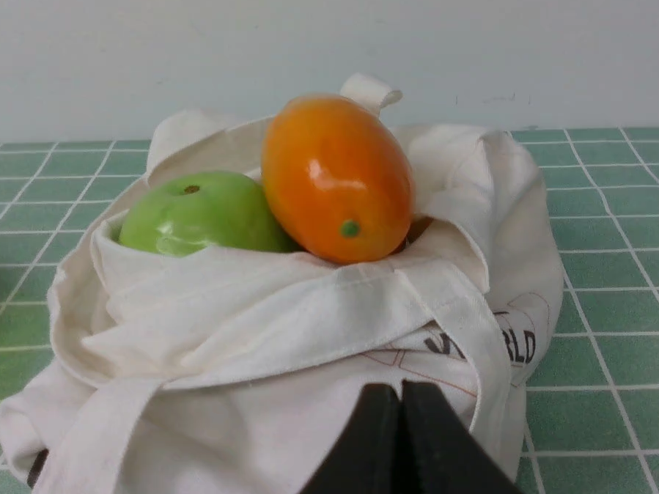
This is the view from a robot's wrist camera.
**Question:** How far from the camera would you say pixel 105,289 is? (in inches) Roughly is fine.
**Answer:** Its depth is about 11 in.

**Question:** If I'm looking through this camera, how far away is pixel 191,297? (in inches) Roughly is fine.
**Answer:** Maybe 10 in.

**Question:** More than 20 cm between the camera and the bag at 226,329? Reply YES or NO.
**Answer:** YES

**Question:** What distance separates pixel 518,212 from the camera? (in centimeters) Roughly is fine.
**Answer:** 32 cm, roughly.

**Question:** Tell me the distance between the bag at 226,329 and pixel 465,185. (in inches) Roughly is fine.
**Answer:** roughly 5 in

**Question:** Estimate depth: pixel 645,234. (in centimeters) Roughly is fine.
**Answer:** I'd say 43 cm.

